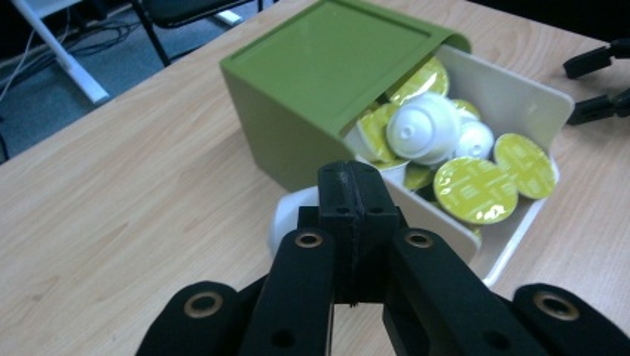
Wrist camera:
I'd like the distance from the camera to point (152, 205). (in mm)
331 mm
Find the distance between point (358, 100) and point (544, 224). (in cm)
21.2 cm
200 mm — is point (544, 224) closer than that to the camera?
nope
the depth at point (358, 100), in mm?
210 mm
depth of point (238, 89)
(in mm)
249 mm
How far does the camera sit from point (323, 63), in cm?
24.0 cm
